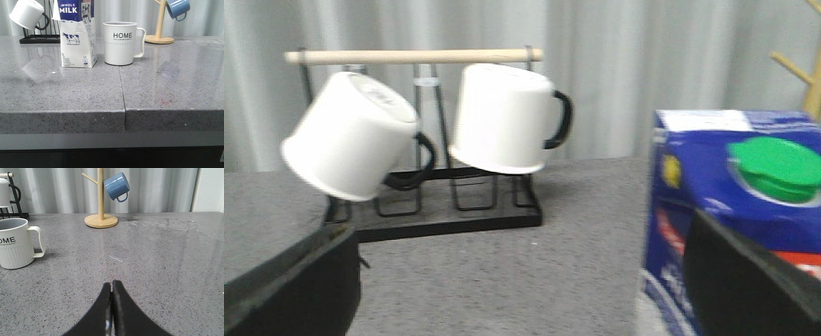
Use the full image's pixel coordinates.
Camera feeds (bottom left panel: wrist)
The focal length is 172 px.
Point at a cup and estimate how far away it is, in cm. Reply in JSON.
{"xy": [15, 248], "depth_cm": 37.2}
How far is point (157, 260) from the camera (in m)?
0.42
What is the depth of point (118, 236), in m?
0.55
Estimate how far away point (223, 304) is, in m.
0.29
